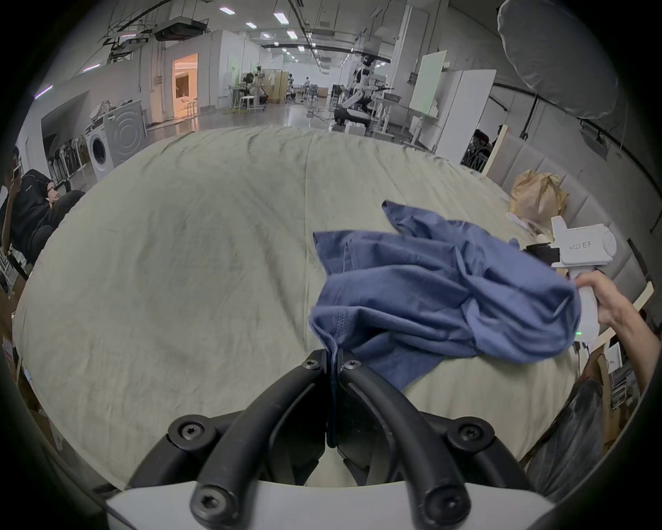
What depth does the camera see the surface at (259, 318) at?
7.3 inches
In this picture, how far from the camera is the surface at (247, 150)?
18.8 inches
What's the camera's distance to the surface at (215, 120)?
123.1 inches
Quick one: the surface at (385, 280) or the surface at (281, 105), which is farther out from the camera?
the surface at (281, 105)
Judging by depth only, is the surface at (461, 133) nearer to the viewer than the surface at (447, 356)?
no
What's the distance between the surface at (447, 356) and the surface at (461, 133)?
125.2 inches
